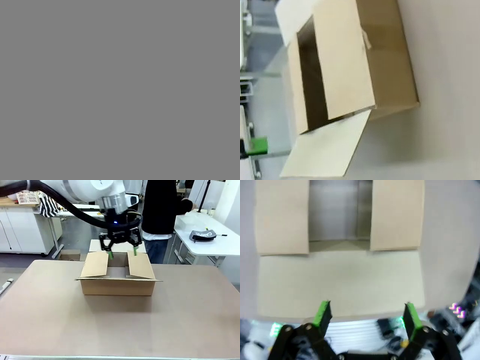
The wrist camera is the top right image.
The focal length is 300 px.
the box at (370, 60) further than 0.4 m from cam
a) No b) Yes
b)
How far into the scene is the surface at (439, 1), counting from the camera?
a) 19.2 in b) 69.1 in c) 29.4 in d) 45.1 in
a)
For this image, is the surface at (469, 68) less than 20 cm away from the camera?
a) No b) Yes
a)
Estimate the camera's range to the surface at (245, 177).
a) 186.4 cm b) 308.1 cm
a)
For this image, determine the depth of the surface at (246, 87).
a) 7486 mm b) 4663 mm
b)
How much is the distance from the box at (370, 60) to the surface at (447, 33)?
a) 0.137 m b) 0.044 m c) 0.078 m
a)
